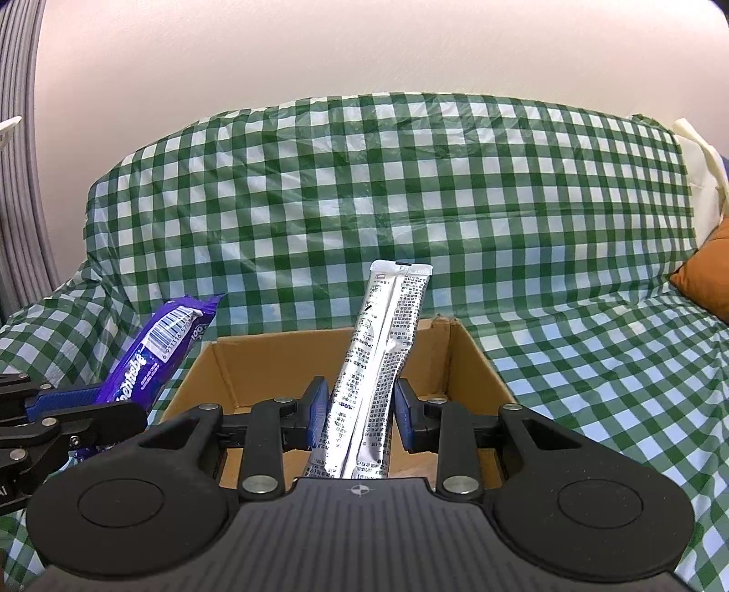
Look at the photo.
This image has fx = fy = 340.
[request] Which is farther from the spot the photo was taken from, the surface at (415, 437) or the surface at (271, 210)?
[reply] surface at (271, 210)
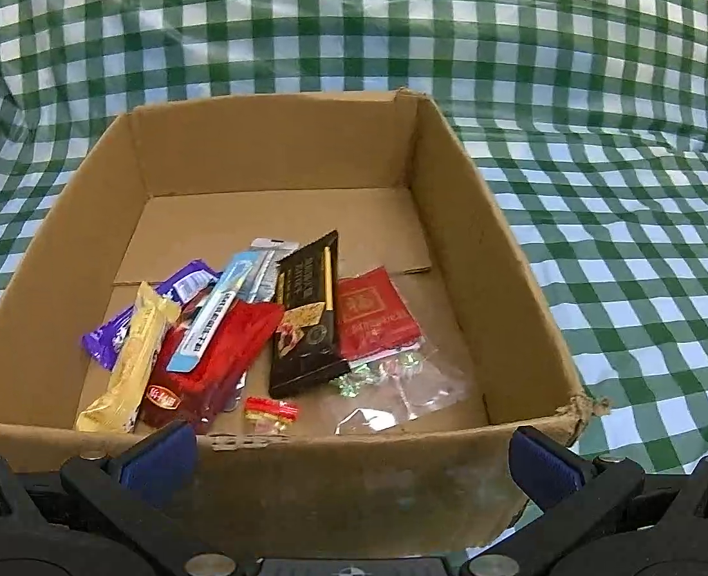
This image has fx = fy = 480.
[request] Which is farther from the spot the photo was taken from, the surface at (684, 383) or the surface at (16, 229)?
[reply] surface at (16, 229)
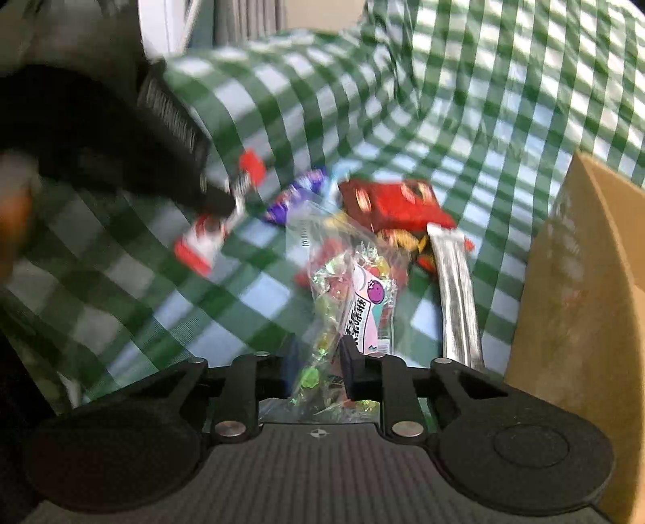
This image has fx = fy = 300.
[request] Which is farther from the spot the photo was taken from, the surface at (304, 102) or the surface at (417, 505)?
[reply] surface at (304, 102)
